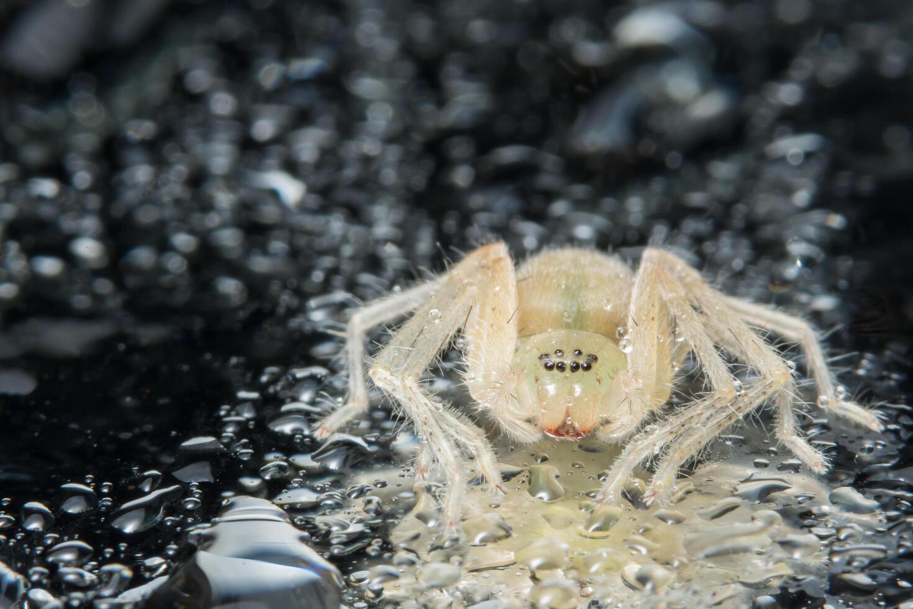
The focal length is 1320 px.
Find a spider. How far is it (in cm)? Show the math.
Pixel: (584, 365)
Opposite edges: (346, 352), (876, 416)
Span in the image = √((876 - 346)² + (416 - 352)²) = 534 px
Actual span ≈ 1.7 cm
Depth = focal length × actual span / span in the image = 1320 × 1.7 / 534 = 4.2 cm
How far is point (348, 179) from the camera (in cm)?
5.7
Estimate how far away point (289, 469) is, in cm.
4.0
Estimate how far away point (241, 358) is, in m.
0.046
